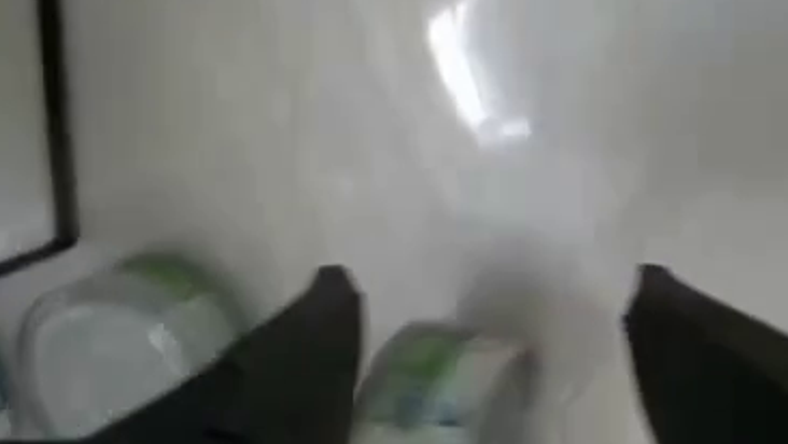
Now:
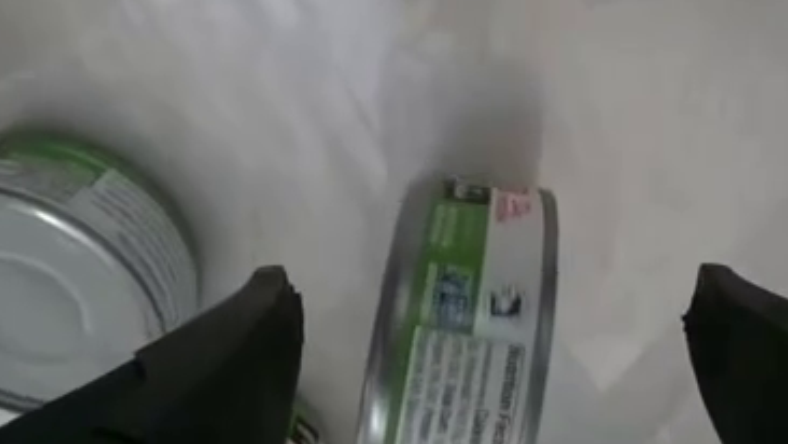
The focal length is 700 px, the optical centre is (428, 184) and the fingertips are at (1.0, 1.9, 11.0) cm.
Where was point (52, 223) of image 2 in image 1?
[150, 326]
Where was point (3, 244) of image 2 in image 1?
[111, 337]
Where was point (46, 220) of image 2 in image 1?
[146, 324]
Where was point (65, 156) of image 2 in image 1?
[175, 279]
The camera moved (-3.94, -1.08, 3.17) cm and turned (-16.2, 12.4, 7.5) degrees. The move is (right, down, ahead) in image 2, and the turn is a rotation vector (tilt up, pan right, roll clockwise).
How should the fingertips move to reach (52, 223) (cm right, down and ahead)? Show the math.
In image 1: (150, 326)
Lens distortion: small
With the camera's turn undone = (150, 326) rotated by (16.2, -12.4, -7.5) degrees = (-24, 179)
Shift in x = -24 - 52 = -76 px
Pixels from centre = -24 - 428 = -452 px
Depth = (focal length * move right - pixels from centre * move ahead) / shift = (700 * (-3.94) - (-452) * 3.17) / (-76) = (-2758 - (-1432.84)) / (-76) = -1325.16 / (-76) = 17.4 cm
Right of the camera = (x - centre x) * depth / focal length = (52 - 428) * 17.4 / 700 = -9.3 cm
Down from the camera = (y - centre y) * depth / focal length = (223 - 184) * 17.4 / 700 = 1.0 cm
From the fingertips = (right, down, depth) - fingertips = (-9.3, 1.0, 17.4) - (1.0, 1.9, 11.0) = (-10.3, -0.9, 6.4) cm
If I closed now, would that point be between the fingertips? no
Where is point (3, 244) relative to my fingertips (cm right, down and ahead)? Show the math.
In image 1: (111, 337)
Lens distortion: small
With the camera's turn undone = (111, 337) rotated by (16.2, -12.4, -7.5) degrees = (-68, 198)
Shift in x = -68 - 3 = -71 px
Pixels from centre = -68 - 428 = -496 px
Depth = (focal length * move right - pixels from centre * move ahead) / shift = (700 * (-3.94) - (-496) * 3.17) / (-71) = (-2758 - (-1572.32)) / (-71) = -1185.68 / (-71) = 16.7 cm
Right of the camera = (x - centre x) * depth / focal length = (3 - 428) * 16.7 / 700 = -10.1 cm
Down from the camera = (y - centre y) * depth / focal length = (244 - 184) * 16.7 / 700 = 1.4 cm
From the fingertips = (right, down, depth) - fingertips = (-10.1, 1.4, 16.7) - (1.0, 1.9, 11.0) = (-11.1, -0.5, 5.7) cm
If I closed now, would that point be between the fingertips? no
